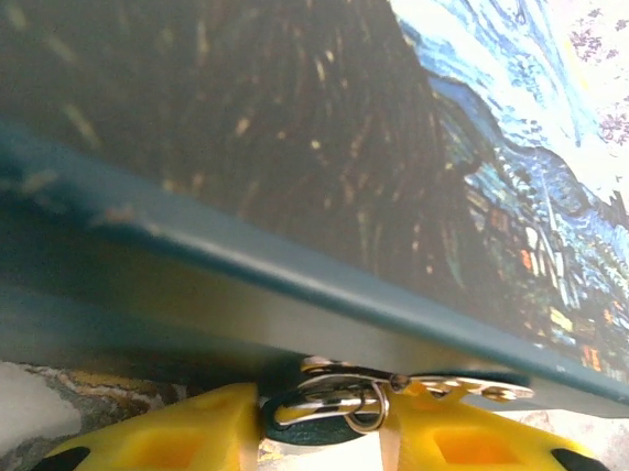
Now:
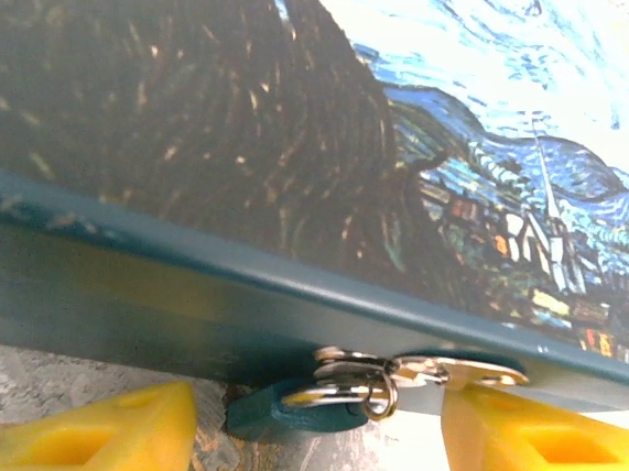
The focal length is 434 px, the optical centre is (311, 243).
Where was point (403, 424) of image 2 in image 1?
hidden
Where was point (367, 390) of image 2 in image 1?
moved
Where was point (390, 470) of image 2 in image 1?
hidden
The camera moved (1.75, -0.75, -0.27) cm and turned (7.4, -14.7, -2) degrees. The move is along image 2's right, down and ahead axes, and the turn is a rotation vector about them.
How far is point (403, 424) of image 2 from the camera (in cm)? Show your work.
Match in image 1: hidden, so can't triangulate
Depth ≈ 13.1 cm
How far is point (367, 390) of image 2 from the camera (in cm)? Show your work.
Match in image 1: it moved, so can't triangulate
Depth ≈ 7.4 cm
